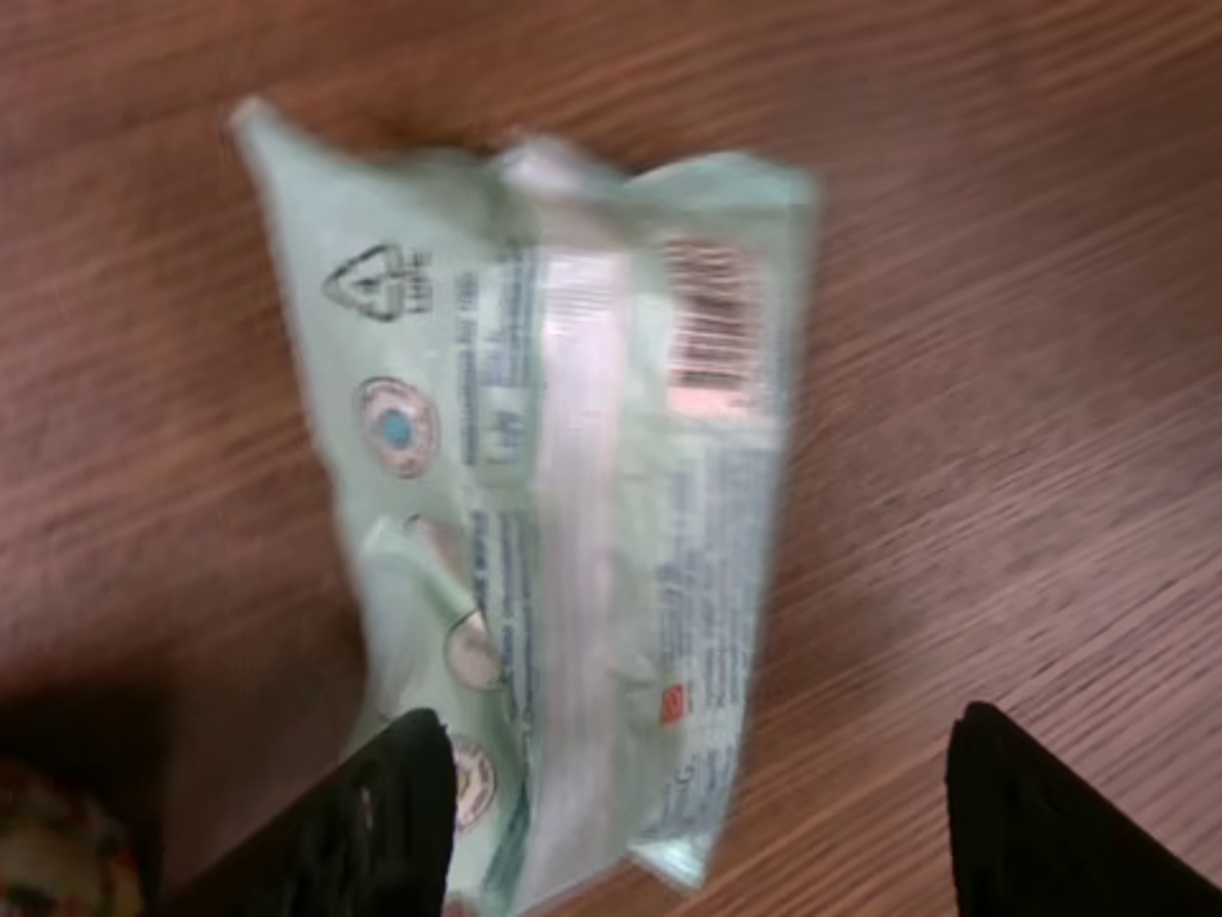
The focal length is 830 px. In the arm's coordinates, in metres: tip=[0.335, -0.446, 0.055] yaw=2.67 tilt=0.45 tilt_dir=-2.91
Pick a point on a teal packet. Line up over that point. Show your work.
Teal packet: at (548, 304)
Where the gripper would land: (630, 651)
Error right in the image ≈ -0.012 m
Error up in the image ≈ 0.051 m
Image right, in the arm's axes = (cos(yaw), sin(yaw)) = (cos(2.67), sin(2.67)) = (-0.891, 0.454)
Image up, in the arm's axes = (-sin(yaw), cos(yaw)) = (-0.454, -0.891)
Move = error right × image right + error up × image up = -0.012 × (-0.891, 0.454) + 0.051 × (-0.454, -0.891) = (-0.012, -0.051) m
New position = tip + move = (0.335, -0.446) + (-0.012, -0.051) = (0.323, -0.497) m
Distance to move = √((-0.012)² + (-0.051)²) = 0.052 m
Lined up before moving (within 0.02 m)? 0.052 ≥ 0.02, so no
